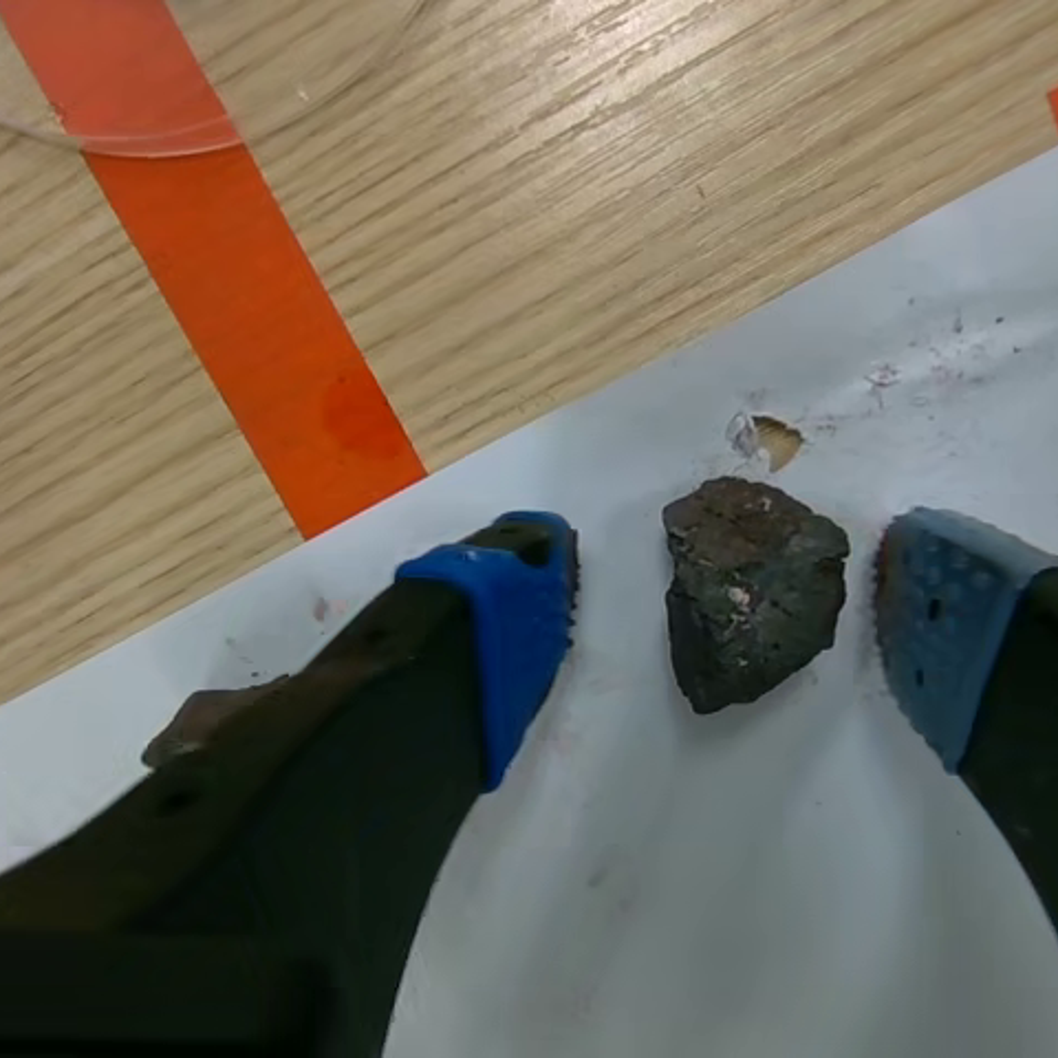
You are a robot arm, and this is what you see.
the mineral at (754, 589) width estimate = 2.2 cm
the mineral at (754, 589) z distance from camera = 10.6 cm
